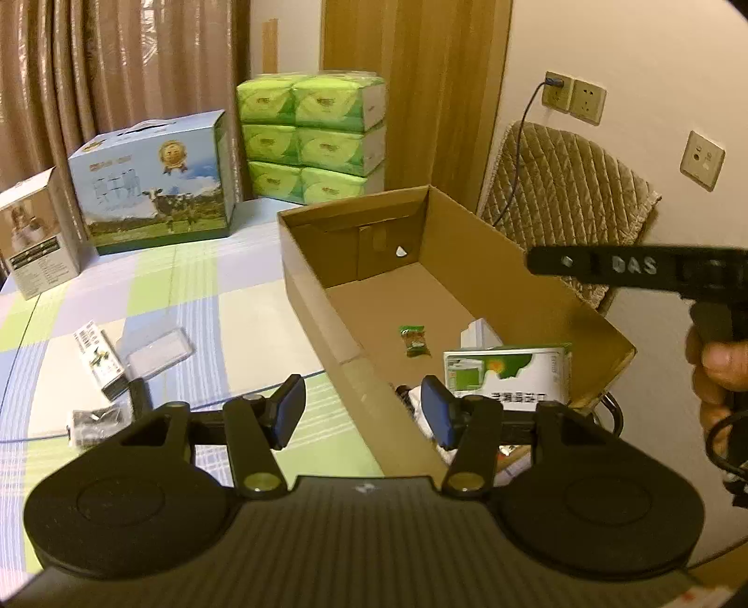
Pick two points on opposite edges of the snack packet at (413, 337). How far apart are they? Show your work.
Real span ≈ 3.7 cm
Endpoints: (411, 325), (418, 355)
Apparent span = √((418 − 411)² + (355 − 325)²) = 31 px
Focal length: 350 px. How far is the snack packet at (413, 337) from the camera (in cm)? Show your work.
Depth = focal length × real span ÷ apparent span = 350 × 3.7 ÷ 31 = 41.8 cm
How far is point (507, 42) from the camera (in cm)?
67.8
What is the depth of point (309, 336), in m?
0.40
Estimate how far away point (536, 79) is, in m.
0.66
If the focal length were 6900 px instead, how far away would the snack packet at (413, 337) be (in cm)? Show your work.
Depth = focal length × real span ÷ apparent span = 6900 × 3.7 ÷ 31 = 823.5 cm
